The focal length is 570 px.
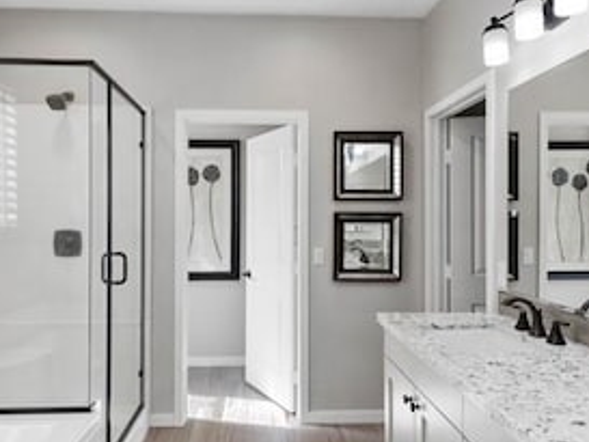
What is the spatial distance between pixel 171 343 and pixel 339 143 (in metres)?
1.70

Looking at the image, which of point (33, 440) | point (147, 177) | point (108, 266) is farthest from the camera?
point (147, 177)

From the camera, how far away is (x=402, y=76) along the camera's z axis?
3769 millimetres

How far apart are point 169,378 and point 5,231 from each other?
159cm

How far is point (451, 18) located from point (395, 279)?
5.32ft

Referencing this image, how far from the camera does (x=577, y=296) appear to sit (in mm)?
2061

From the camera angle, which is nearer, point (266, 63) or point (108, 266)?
point (108, 266)

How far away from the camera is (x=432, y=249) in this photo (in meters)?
3.63

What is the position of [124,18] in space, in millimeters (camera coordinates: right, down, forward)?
(-1102, -1306, 3599)

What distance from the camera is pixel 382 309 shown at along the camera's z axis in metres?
3.75

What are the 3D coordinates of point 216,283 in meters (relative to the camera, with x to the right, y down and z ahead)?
(-0.72, 0.57, 5.14)

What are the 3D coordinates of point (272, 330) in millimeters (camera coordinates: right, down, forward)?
(-162, 795, 4102)

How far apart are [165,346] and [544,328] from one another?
2327 mm

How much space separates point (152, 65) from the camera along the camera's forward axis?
3.63 metres

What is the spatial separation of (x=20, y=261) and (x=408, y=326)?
1.73m

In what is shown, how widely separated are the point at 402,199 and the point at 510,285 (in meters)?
1.29

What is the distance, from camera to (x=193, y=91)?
364 cm

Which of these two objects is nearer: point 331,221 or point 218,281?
point 331,221

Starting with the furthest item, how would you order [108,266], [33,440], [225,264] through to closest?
[225,264]
[108,266]
[33,440]

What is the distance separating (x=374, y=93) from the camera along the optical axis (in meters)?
3.75

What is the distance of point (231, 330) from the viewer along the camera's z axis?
16.8 ft

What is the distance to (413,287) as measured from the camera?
3.74 metres
